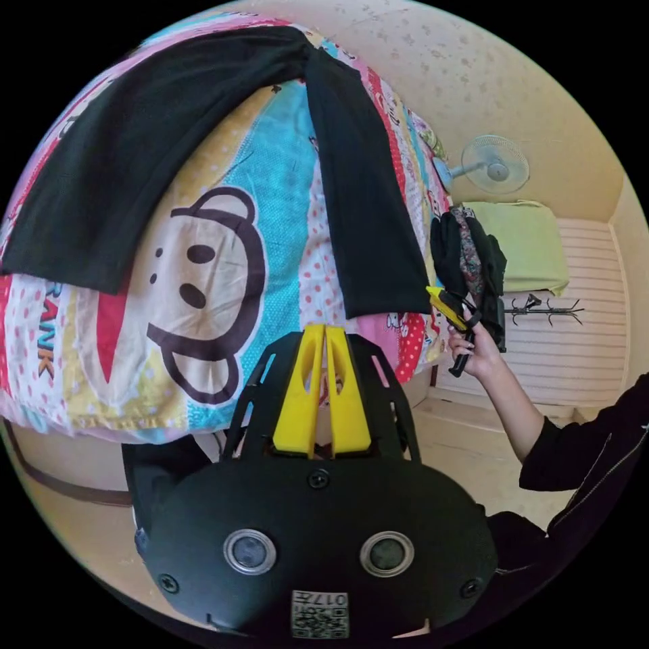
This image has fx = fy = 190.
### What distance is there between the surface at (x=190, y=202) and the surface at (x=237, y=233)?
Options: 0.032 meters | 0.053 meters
0.053 meters

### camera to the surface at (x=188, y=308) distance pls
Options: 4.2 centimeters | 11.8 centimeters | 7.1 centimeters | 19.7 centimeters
11.8 centimeters

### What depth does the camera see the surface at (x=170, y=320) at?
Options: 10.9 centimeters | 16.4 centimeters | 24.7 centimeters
10.9 centimeters

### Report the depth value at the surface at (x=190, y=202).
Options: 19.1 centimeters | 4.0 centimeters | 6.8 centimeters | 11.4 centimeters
11.4 centimeters

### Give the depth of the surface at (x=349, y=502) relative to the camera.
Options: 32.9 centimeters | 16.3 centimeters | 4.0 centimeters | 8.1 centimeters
4.0 centimeters

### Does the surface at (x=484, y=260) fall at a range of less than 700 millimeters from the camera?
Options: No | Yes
Yes

